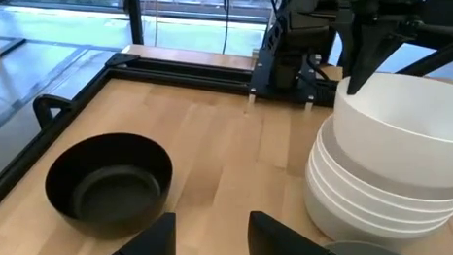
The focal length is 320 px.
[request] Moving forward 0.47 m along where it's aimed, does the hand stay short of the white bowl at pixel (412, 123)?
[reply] No.
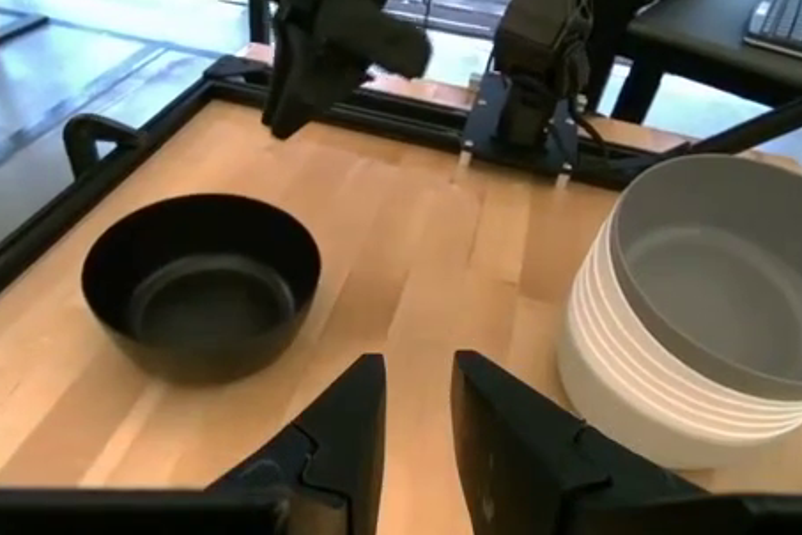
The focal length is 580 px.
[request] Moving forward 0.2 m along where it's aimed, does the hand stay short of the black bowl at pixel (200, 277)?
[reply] Yes.
